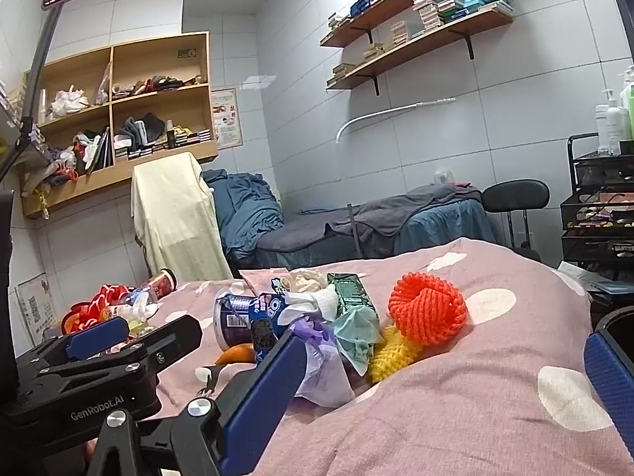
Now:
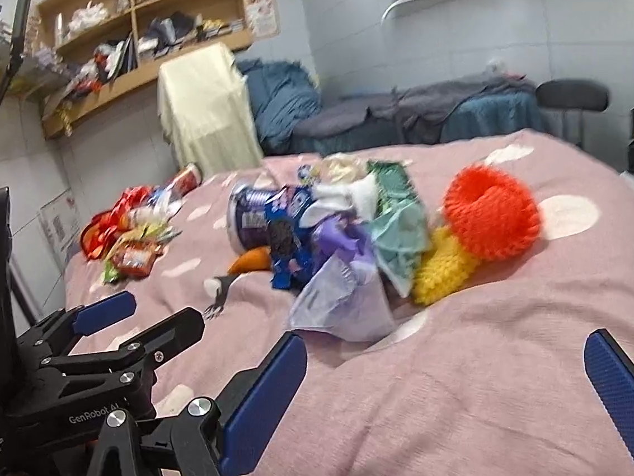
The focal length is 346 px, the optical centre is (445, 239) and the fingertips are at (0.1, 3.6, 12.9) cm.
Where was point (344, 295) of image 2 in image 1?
[314, 369]
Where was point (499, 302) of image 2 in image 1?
[430, 370]
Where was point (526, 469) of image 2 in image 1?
[449, 471]
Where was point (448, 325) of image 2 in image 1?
[393, 391]
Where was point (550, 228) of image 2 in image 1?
[476, 316]
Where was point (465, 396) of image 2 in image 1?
[404, 431]
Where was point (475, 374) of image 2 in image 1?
[412, 417]
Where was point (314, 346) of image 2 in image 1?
[294, 411]
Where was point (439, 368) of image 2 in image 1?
[385, 414]
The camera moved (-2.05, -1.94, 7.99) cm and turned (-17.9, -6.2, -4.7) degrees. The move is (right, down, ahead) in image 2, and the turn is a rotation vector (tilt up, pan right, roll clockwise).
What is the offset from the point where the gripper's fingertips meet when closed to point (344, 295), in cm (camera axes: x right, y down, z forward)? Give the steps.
Match in image 1: (314, 369)
Lens distortion: too large to triangulate
Depth ≈ 19.5 cm
Right of the camera ≈ -5.9 cm
Down from the camera ≈ 3.3 cm
From the fingertips = (right, down, depth) - fingertips = (-5.9, 3.3, 19.5) - (0.1, 3.6, 12.9) = (-6.0, -0.3, 6.6) cm
Between the fingers? no
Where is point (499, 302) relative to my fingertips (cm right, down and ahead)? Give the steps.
Match in image 1: (430, 370)
Lens distortion: too large to triangulate
Depth ≈ 21.0 cm
Right of the camera = (x - centre x) × depth / focal length = (499 - 445) × 21.0 / 346 = 3.3 cm
Down from the camera = (y - centre y) × depth / focal length = (302 - 239) × 21.0 / 346 = 3.8 cm
From the fingertips = (right, down, depth) - fingertips = (3.3, 3.8, 21.0) - (0.1, 3.6, 12.9) = (3.2, 0.2, 8.1) cm
Between the fingers? no
